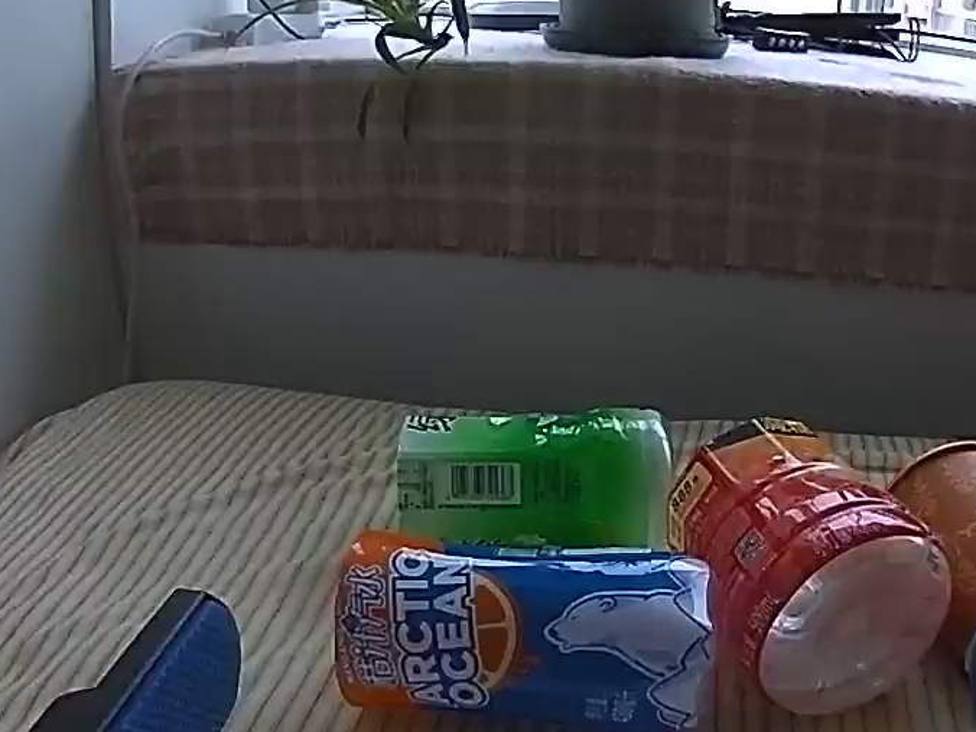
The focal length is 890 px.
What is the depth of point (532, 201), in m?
0.573
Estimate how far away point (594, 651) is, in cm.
26.6
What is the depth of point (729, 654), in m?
0.319
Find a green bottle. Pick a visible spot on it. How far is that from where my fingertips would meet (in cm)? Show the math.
Where the fingertips would meet: pixel (596, 590), depth ≈ 13.1 cm
Green bottle: pixel (581, 478), depth ≈ 36.6 cm
Forward = object depth − fingertip depth = 36.6 − 13.1 = 23.5 cm
Right of the fingertips ≈ -0.7 cm
Down from the fingertips ≈ 1.5 cm
Straight-line distance = √(forward² + right² + down²) = √(23.5² + (-0.7)² + 1.5²) = 23.6 cm
